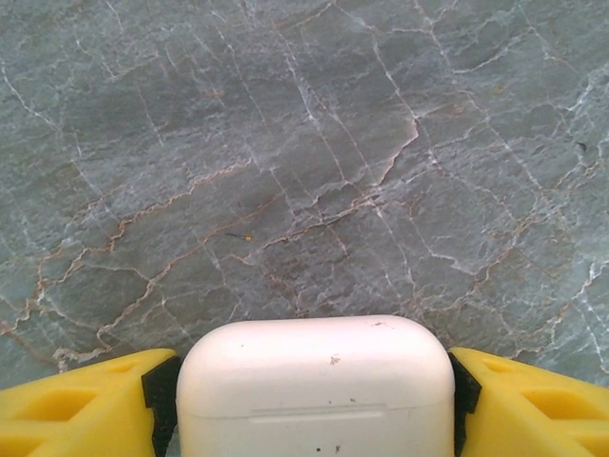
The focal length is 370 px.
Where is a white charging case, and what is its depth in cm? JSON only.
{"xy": [330, 386], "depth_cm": 7.3}
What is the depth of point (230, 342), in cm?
7.7
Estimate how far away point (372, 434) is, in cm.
7.3
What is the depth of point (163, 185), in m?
0.092
